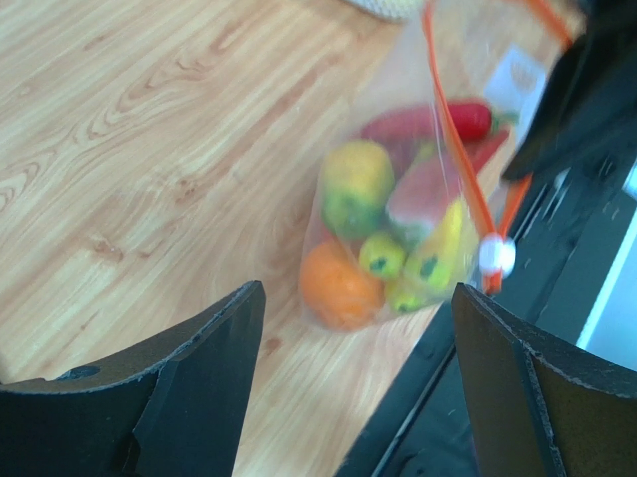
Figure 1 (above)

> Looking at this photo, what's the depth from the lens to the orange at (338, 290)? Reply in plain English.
The camera sees the orange at (338, 290) at a depth of 12.6 inches.
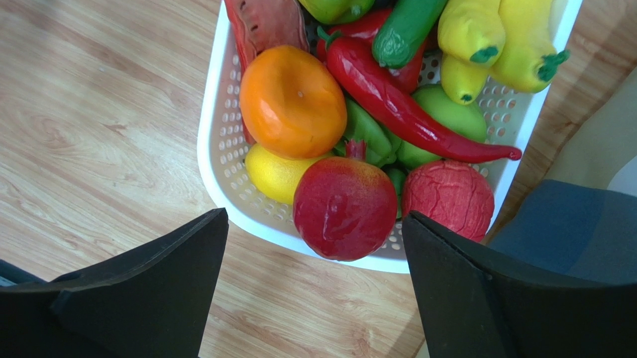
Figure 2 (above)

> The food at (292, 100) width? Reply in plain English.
To fit around the food at (292, 100), the fingers should spread 3.2 inches.
